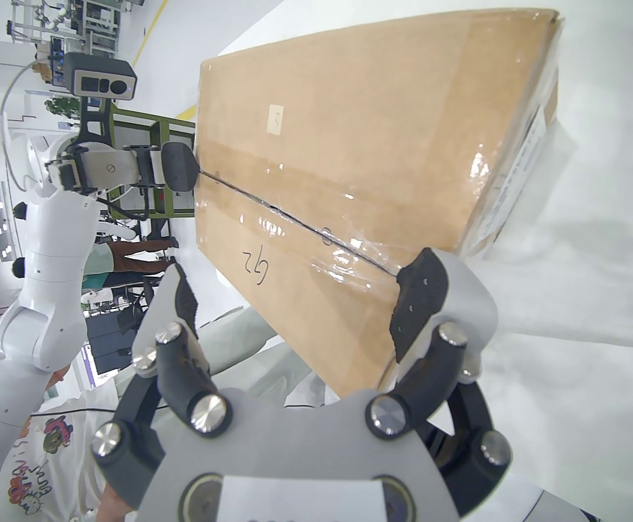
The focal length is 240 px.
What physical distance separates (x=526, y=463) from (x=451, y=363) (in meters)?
0.327

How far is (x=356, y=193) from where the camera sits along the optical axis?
0.449 ft

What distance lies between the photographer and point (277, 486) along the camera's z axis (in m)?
0.044

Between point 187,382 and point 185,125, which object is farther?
point 185,125

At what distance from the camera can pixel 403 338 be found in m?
0.086

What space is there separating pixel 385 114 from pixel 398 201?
44mm

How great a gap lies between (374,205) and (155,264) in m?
3.409

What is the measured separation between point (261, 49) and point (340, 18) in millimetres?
207

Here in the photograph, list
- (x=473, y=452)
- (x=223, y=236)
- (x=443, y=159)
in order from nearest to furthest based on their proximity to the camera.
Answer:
1. (x=473, y=452)
2. (x=443, y=159)
3. (x=223, y=236)

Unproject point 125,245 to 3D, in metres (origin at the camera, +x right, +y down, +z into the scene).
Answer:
(-2.167, -0.091, 2.716)

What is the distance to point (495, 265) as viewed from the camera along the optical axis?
9.03 inches

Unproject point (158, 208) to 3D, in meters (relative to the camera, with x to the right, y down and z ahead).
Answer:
(-1.107, -0.328, 1.701)

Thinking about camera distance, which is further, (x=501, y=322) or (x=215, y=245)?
(x=215, y=245)

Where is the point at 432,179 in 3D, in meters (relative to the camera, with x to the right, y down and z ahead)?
(0.056, -0.034, 0.104)

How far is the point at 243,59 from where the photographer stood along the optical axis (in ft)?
0.676

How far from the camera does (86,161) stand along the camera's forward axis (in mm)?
230

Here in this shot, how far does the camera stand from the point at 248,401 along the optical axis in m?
0.059

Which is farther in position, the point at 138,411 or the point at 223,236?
the point at 223,236

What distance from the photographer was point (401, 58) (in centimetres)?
10.5

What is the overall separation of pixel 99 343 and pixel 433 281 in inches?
186.75

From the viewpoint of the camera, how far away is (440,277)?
8.2 centimetres

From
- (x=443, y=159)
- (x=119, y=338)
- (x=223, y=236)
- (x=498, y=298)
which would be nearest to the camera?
(x=443, y=159)

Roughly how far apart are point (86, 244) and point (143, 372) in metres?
0.408
